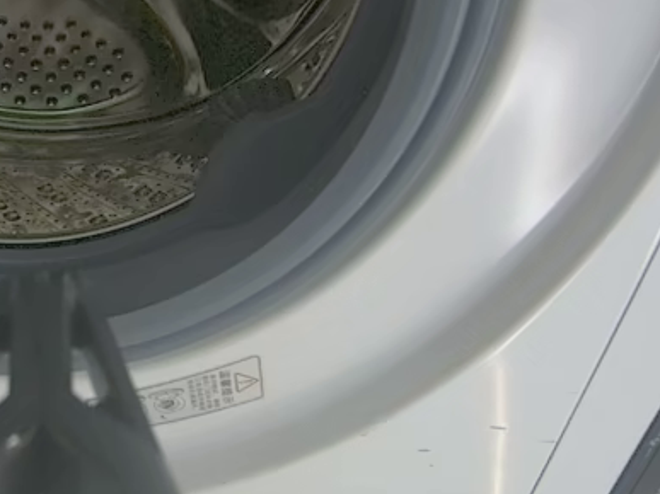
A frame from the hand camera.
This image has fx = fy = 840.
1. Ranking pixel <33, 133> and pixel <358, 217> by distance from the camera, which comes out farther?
pixel <33, 133>
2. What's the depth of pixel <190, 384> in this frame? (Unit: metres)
approx. 0.377 m
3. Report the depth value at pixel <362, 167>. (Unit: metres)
approx. 0.328 m
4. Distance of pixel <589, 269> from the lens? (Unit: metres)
approx. 0.360 m
